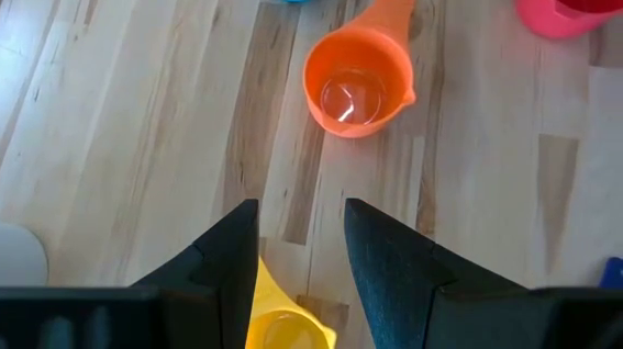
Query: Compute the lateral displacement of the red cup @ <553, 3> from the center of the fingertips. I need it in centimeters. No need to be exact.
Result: Measured sideways from the fingers, the position of the red cup @ <553, 3> is 22 cm to the right.
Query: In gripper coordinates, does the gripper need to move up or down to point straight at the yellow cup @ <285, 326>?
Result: For pointing at the yellow cup @ <285, 326>, the required vertical shift in the gripper's own frame is down.
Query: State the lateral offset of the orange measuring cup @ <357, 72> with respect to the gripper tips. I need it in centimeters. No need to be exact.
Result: Compared with the fingertips, the orange measuring cup @ <357, 72> sits off to the side by 7 cm to the right.
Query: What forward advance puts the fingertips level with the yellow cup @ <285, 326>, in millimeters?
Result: The approach-axis offset between the TCP and the yellow cup @ <285, 326> is 122 mm.
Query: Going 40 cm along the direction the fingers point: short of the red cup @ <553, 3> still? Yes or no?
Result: no
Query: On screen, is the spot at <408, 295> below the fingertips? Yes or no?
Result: Yes.
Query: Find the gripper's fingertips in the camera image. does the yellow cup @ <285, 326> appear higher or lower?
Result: In the camera image, the yellow cup @ <285, 326> appears lower than the gripper's fingertips.
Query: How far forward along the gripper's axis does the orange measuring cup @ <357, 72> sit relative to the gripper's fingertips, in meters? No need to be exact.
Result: Along where the gripper points, the separation between its tips and the orange measuring cup @ <357, 72> is 0.24 m.
